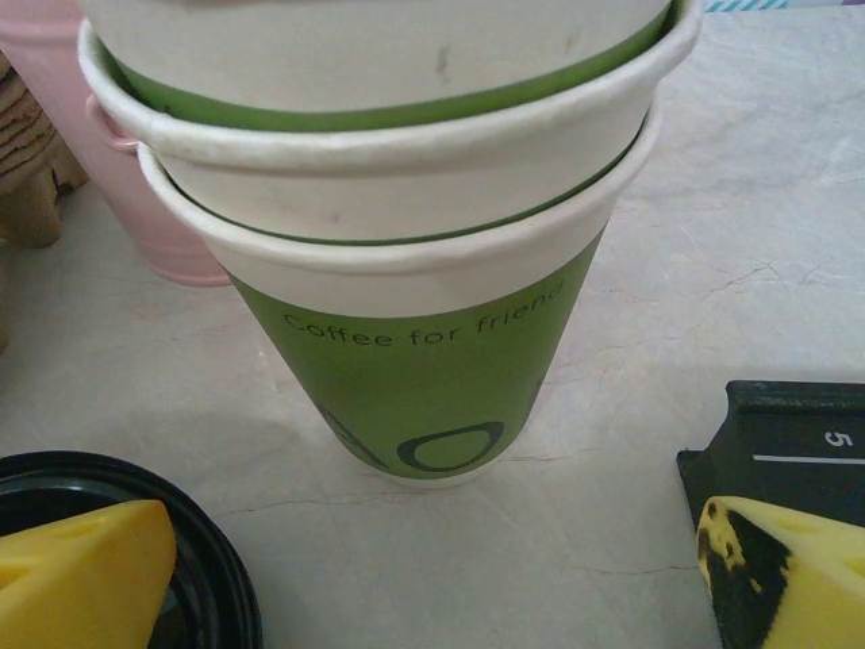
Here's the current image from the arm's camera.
**How far do I shift left or right to line up with the round black lid in inches?**
2 inches left.

**Starting from the current fingertip position, how should the arm move in the gripper frame to reach the pink cup in inches?**
4 inches left / 3 inches up / 4 inches forward.

**Up or down in my own frame, to aim at the round black lid?**
Down.

